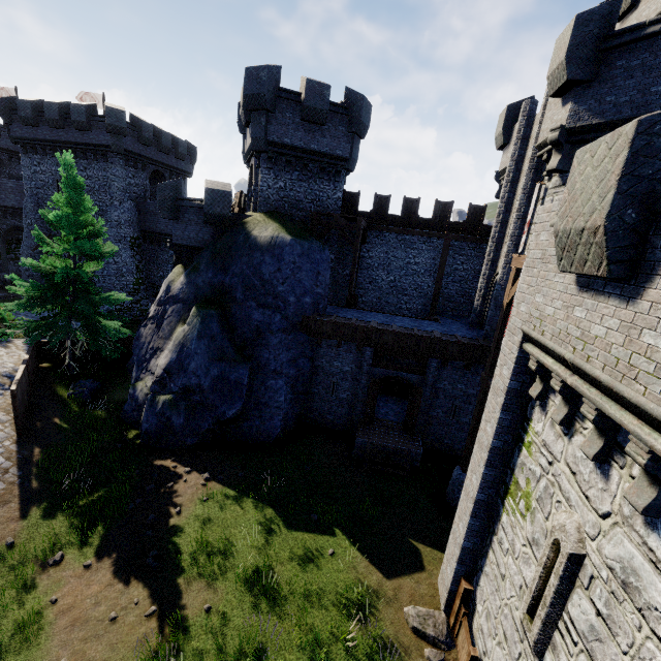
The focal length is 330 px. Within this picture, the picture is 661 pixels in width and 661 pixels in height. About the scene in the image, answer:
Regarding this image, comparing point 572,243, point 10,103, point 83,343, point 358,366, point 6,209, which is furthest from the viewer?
point 6,209

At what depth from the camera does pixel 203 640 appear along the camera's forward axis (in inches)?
313

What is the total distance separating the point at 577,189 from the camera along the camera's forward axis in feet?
15.6

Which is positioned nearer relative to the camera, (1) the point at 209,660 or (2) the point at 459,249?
(1) the point at 209,660

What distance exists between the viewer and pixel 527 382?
7.26 m

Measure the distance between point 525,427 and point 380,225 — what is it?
1642 centimetres

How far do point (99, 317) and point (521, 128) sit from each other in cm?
2326

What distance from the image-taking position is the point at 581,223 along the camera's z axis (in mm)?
4508

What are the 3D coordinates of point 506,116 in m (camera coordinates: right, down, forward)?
(9.16, -11.15, 17.19)

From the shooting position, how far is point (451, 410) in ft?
52.5

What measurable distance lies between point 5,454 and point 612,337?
1752 cm

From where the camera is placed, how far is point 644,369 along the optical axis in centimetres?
371

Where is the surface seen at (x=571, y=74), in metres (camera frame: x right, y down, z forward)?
(7.90, -8.37, 10.83)

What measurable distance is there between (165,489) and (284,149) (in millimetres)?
17087

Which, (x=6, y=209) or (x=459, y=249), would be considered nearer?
(x=459, y=249)

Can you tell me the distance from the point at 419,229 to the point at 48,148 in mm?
32306

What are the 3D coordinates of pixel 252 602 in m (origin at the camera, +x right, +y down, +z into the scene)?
(-2.09, 7.28, 8.84)

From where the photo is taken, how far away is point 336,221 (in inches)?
729

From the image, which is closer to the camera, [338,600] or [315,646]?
[315,646]

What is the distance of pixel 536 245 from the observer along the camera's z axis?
23.2ft

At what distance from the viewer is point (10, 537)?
9.61 metres

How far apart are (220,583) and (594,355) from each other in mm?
10580

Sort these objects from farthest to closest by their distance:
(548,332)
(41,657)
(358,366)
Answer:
(358,366) → (41,657) → (548,332)
